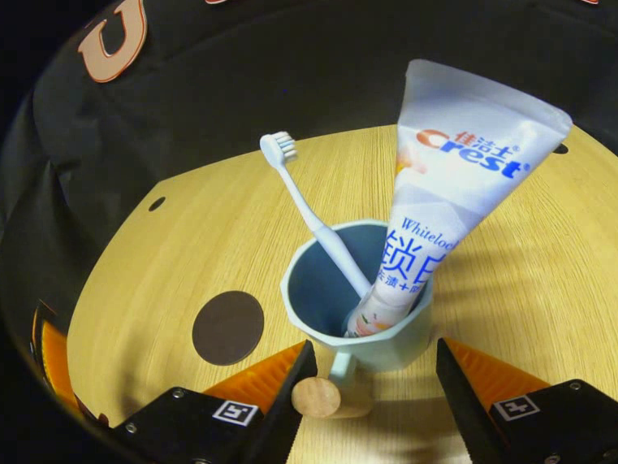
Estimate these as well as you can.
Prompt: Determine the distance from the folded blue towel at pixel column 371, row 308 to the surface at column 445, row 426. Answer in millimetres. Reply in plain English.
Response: I don't see any folded blue towel in this image.

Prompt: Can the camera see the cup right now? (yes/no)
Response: yes

